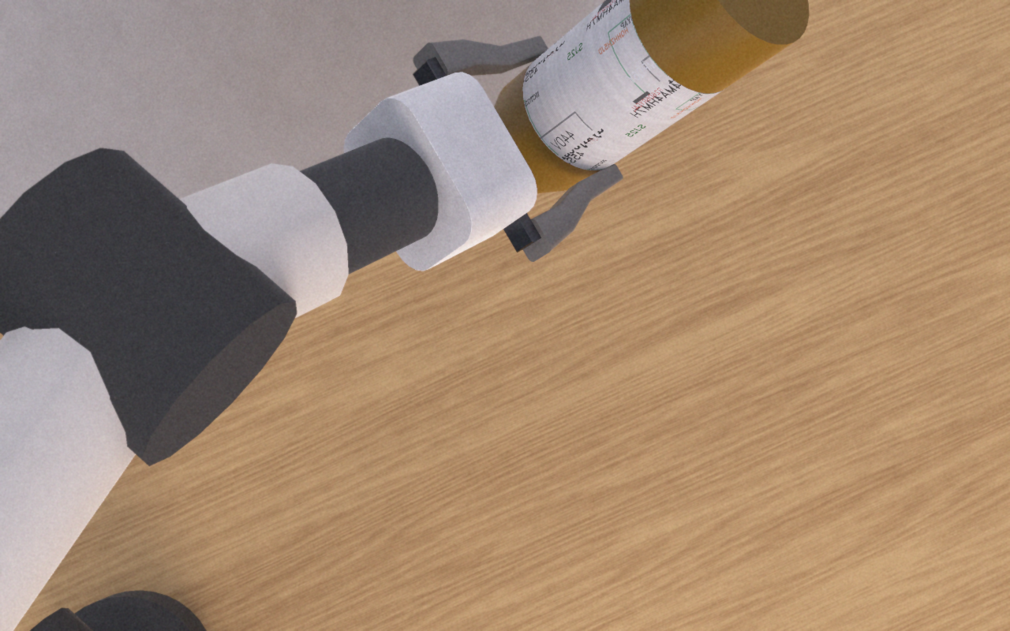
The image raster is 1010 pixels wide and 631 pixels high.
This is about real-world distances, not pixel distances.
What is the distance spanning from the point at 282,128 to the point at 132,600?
81.2 centimetres

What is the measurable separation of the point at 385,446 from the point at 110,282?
37.1 centimetres

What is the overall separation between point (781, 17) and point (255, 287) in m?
0.231

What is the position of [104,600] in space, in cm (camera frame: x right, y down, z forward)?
(-22.9, 16.3, 67.5)

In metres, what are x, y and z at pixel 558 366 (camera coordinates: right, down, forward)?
(0.033, 0.031, 0.720)

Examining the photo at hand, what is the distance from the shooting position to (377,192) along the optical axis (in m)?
0.439

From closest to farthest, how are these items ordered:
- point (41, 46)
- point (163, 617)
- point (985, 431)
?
point (163, 617) < point (985, 431) < point (41, 46)

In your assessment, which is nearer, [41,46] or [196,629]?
[196,629]

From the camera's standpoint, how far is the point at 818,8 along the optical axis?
0.742m

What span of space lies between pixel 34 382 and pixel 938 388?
0.546 m

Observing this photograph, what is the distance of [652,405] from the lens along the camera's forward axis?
718 mm

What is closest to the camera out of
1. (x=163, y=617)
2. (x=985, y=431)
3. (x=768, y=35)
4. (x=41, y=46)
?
(x=768, y=35)

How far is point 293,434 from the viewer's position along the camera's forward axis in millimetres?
716

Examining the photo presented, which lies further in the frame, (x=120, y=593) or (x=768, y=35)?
(x=120, y=593)

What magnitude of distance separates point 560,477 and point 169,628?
0.795 feet

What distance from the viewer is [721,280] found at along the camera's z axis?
28.56 inches

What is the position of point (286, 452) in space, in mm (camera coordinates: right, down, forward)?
(-132, 83, 715)

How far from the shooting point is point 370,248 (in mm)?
441

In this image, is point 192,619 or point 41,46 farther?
point 41,46

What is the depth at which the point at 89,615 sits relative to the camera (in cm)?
67.1

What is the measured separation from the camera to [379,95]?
54.83 inches

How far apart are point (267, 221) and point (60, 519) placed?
0.384 ft

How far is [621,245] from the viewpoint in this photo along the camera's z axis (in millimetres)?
727
